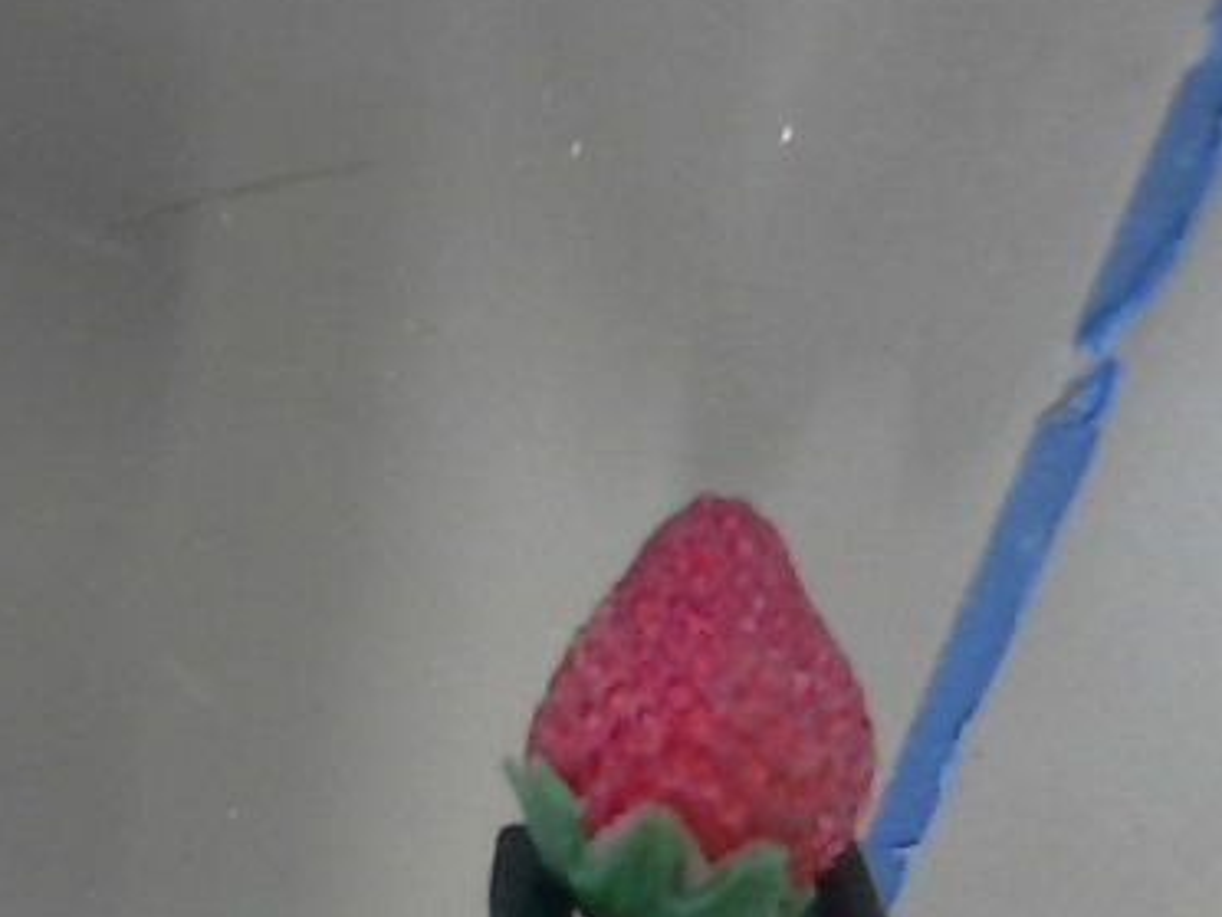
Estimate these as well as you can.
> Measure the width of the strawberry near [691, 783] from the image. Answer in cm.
~3cm
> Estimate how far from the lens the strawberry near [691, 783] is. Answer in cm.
~14cm
